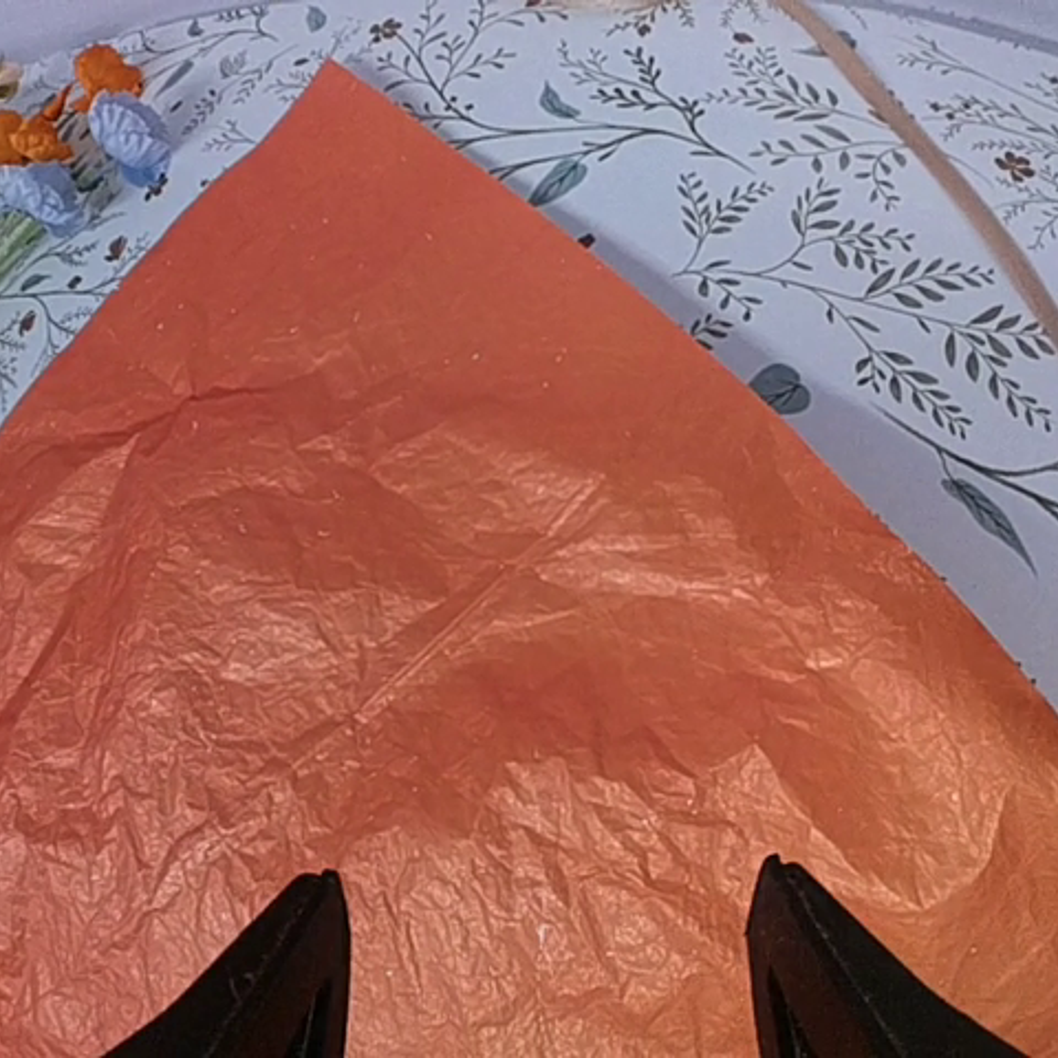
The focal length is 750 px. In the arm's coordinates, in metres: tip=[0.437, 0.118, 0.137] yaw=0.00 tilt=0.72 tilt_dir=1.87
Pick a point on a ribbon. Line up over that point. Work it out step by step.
Ribbon: at (1032, 276)
Spot straight below the gripper: (656, 799)
Offset right in the picture ~ 0.147 m
Offset up in the picture ~ 0.161 m
Picture right, in the arm's axes = (cos(yaw), sin(yaw)) = (cos(0.00), sin(0.00)) = (1.000, 0.000)
Picture up, in the arm's axes = (-sin(yaw), cos(yaw)) = (0.000, 1.000)
Move = offset right * picture right + offset up * picture up = 0.147 * (1.000, 0.000) + 0.161 * (0.000, 1.000) = (0.147, 0.161) m
Goal = tip + move = (0.437, 0.118) + (0.147, 0.161) = (0.584, 0.279) m
Length of the move = sqrt(0.147**2 + 0.161**2) = 0.218 m
Lined up before moving (within 0.02 m)? 0.218 >= 0.02, so no
